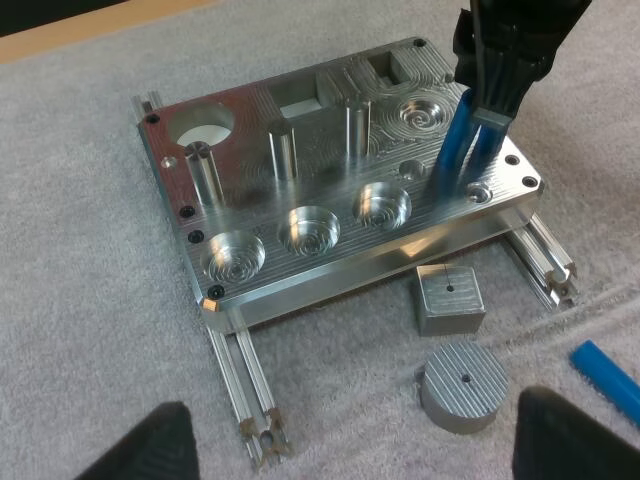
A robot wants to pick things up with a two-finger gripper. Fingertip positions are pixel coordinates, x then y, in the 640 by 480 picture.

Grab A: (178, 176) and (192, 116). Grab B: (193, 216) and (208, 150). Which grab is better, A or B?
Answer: B

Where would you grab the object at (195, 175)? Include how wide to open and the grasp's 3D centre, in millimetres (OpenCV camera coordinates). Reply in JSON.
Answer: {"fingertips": [[177, 189], [234, 175]], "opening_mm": 38, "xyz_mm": [-83, -45, 401]}

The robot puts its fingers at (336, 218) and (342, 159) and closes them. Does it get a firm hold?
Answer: No

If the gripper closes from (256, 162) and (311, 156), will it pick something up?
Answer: Yes

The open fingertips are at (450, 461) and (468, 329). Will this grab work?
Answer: No

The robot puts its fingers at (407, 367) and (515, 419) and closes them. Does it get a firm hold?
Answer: Yes

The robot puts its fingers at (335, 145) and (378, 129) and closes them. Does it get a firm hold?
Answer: Yes

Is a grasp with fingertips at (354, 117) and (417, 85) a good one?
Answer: No

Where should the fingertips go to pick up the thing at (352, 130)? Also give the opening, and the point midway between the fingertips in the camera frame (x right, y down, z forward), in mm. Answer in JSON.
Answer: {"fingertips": [[328, 136], [383, 137]], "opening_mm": 38, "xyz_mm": [16, -79, 424]}

